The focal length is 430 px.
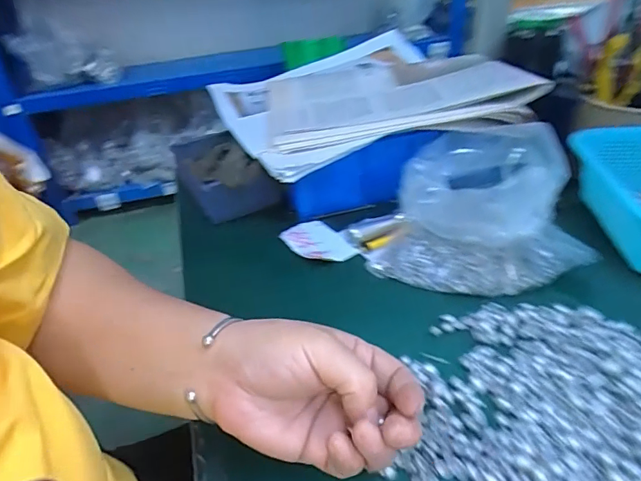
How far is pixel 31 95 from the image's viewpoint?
2.04m

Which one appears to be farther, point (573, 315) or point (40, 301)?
point (573, 315)

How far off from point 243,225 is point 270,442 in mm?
316

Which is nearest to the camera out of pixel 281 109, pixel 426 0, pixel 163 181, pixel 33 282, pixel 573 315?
pixel 33 282

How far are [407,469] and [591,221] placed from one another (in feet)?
1.15

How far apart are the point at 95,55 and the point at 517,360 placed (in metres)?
2.24

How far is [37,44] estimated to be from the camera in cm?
196.1

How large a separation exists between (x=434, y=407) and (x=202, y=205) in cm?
33.2

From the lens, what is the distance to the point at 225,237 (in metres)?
0.52

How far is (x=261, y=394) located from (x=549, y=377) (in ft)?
0.67

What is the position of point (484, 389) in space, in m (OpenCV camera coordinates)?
(0.113, 0.103, 0.293)

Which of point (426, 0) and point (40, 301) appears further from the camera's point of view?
point (426, 0)

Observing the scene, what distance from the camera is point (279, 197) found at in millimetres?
498

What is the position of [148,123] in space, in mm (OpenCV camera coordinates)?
(-846, -576, 2093)

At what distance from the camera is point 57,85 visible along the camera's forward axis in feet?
6.62

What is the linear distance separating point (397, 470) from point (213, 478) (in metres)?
0.11

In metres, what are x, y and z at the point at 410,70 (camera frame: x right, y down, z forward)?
(0.114, -0.215, 0.540)

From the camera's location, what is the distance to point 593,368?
0.29 meters

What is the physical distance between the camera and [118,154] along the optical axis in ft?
7.10

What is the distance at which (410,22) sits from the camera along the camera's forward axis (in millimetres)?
1848

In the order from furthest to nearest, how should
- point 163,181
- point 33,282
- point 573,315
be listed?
1. point 163,181
2. point 573,315
3. point 33,282

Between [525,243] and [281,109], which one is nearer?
[525,243]

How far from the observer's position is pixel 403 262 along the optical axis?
391mm
